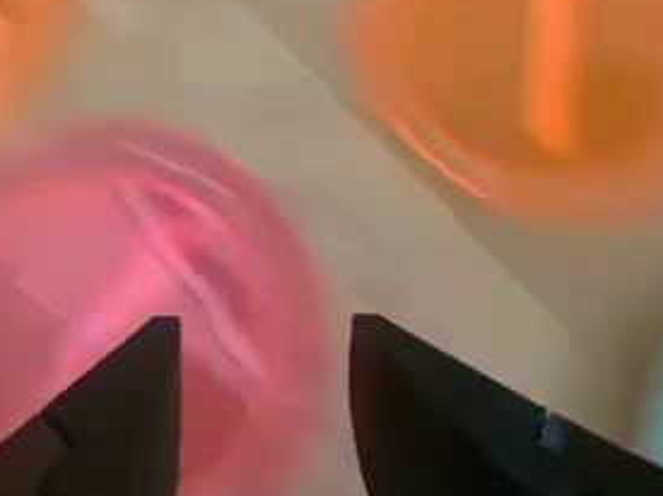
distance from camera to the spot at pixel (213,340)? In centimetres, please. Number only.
26.2
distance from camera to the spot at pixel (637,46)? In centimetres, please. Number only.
30.8
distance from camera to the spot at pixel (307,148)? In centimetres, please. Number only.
28.1
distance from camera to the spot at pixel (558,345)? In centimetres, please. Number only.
28.6
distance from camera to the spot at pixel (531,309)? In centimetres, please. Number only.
28.6
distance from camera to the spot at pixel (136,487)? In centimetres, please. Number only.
6.6
